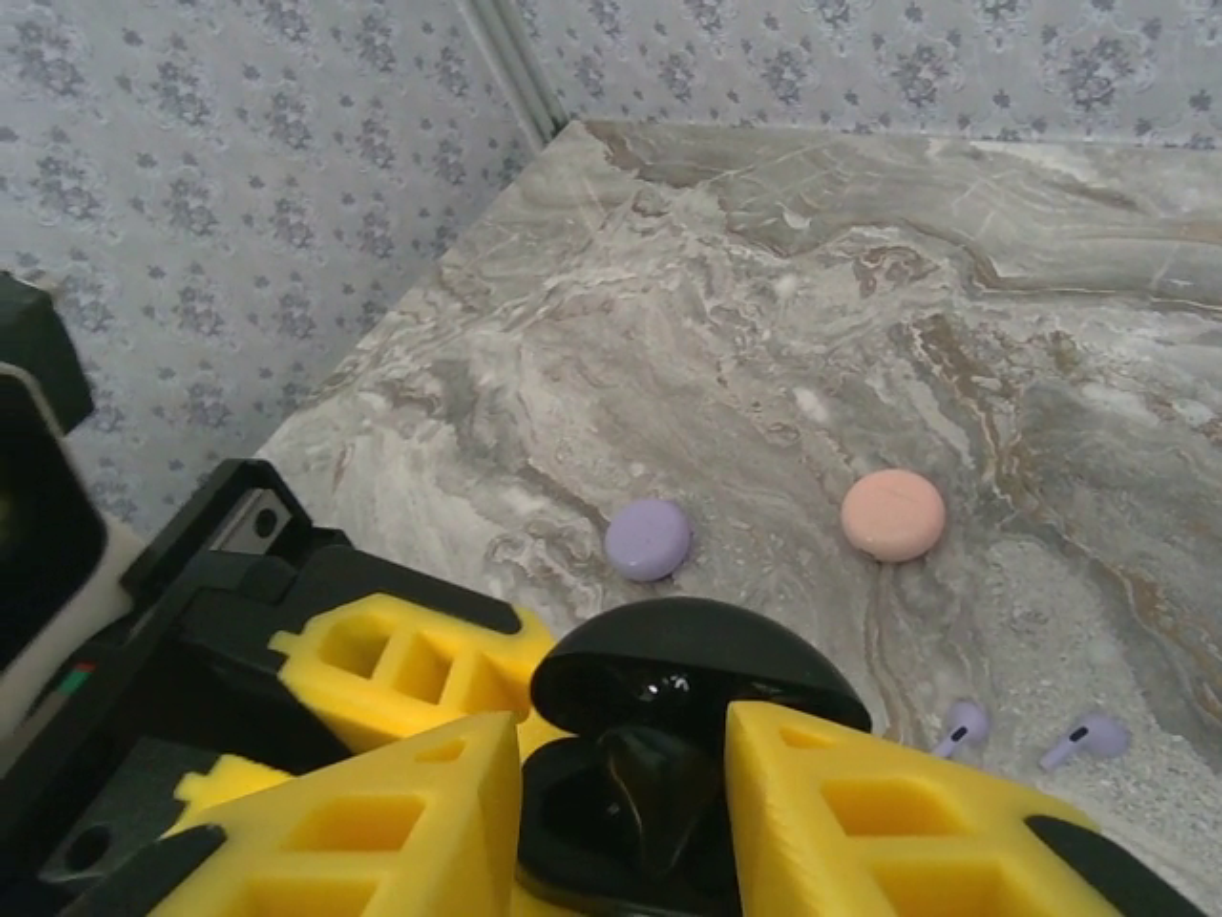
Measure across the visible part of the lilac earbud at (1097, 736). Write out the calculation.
Actual size ≈ 2.7 cm
Opposite edges: (1055, 745), (1128, 730)
Size in pixels = √((1128 − 1055)² + (745 − 730)²) = 75 px
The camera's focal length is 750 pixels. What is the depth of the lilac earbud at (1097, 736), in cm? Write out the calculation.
Distance = focal length × actual size ÷ size in pixels = 750 × 2.7 ÷ 75 = 27.0 cm
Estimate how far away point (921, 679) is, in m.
0.337
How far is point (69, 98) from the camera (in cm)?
54.2
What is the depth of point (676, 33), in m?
0.647
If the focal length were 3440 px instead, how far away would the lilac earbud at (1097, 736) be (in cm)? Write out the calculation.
Distance = focal length × actual size ÷ size in pixels = 3440 × 2.7 ÷ 75 = 123.8 cm
